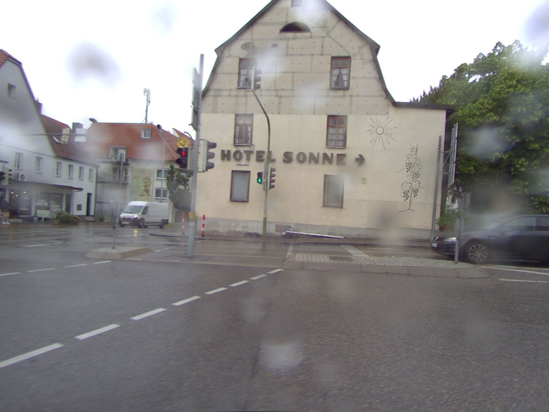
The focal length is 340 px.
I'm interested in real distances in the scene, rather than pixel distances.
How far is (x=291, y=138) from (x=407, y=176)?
6.22 metres

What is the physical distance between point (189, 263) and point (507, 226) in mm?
8789

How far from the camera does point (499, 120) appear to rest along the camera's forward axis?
1685cm

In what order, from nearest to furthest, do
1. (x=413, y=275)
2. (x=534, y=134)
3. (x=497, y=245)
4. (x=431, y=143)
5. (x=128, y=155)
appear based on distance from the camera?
(x=413, y=275) → (x=497, y=245) → (x=431, y=143) → (x=534, y=134) → (x=128, y=155)

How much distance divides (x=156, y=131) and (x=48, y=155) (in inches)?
823

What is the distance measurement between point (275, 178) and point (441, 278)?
39.6 ft

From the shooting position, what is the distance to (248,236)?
695 inches

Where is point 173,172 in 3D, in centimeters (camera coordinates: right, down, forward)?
(-1488, -468, 4923)

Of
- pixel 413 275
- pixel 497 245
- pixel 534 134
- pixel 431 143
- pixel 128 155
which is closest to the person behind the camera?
pixel 413 275

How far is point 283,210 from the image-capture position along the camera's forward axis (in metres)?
18.2

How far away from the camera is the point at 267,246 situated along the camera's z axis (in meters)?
18.2

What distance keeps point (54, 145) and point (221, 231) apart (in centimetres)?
2291

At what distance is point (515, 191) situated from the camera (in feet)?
66.1

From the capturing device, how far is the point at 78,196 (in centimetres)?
3402

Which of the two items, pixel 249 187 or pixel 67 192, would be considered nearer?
pixel 249 187

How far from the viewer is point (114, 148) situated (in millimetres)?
50801

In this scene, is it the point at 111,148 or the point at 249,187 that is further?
the point at 111,148

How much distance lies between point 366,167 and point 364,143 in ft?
3.91

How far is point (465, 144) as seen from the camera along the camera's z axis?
18.6m

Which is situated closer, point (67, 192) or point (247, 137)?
point (247, 137)

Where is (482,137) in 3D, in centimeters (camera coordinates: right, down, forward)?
(1113, -350, 1870)

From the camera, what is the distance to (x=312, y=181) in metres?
18.1

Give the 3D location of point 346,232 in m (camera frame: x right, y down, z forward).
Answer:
(3.71, 1.32, 17.79)
